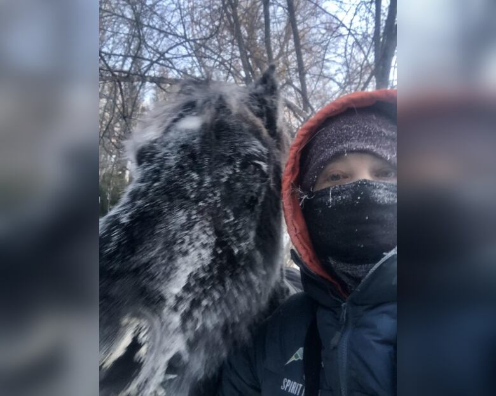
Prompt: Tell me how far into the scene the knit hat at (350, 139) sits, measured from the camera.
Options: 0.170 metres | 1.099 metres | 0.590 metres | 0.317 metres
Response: 1.099 metres

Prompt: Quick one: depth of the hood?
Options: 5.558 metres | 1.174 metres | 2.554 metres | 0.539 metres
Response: 1.174 metres

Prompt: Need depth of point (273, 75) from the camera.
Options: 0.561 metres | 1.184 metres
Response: 1.184 metres

